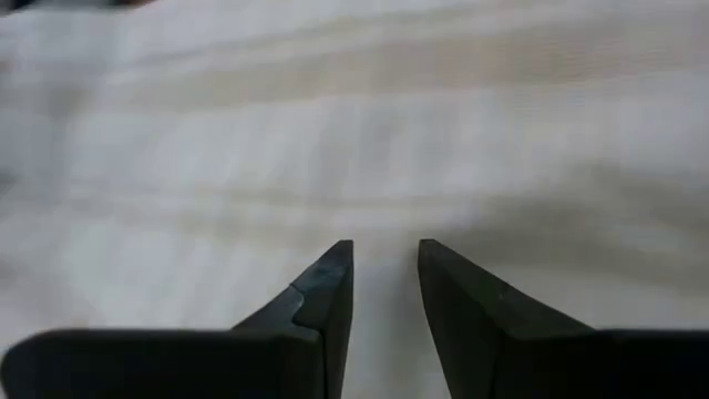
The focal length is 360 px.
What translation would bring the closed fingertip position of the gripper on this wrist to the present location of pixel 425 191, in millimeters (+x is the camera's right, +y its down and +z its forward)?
(19, -22, 36)

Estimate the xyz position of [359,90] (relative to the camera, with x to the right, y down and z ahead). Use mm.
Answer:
(3, -50, 162)

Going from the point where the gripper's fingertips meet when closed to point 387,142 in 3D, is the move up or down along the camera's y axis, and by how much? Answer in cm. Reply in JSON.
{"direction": "up", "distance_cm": 4.3}

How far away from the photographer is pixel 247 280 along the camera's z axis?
0.18 meters

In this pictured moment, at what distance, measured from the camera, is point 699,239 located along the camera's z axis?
10.8 centimetres

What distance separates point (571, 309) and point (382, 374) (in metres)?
0.07

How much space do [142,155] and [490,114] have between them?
200 mm

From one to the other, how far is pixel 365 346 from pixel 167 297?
0.12m

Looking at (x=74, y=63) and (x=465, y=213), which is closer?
(x=465, y=213)

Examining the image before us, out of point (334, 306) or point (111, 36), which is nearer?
point (334, 306)

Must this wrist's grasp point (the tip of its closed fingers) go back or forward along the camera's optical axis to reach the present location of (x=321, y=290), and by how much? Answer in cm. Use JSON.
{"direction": "back", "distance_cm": 3.8}

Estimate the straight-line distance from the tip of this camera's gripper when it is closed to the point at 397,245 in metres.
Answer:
0.04

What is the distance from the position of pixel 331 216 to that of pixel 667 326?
0.12 metres

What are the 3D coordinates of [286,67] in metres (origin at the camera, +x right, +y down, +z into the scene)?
(-0.034, -0.067, 0.181)

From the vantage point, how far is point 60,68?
0.875 ft

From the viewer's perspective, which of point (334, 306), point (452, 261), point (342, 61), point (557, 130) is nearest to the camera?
point (334, 306)

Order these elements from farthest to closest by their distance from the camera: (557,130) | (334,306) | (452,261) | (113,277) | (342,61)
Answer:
(113,277), (342,61), (557,130), (452,261), (334,306)

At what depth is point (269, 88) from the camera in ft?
0.60

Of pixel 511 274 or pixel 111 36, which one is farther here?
pixel 111 36

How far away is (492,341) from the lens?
0.209 ft

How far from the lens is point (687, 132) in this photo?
0.364ft

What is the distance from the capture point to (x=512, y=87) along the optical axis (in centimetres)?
13.5

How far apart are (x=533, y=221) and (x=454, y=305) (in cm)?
6.5

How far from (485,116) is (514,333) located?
99 mm

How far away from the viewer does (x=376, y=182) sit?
15.5 cm

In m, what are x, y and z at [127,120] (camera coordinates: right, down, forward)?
(-0.144, -0.051, 0.229)

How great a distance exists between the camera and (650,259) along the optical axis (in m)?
0.11
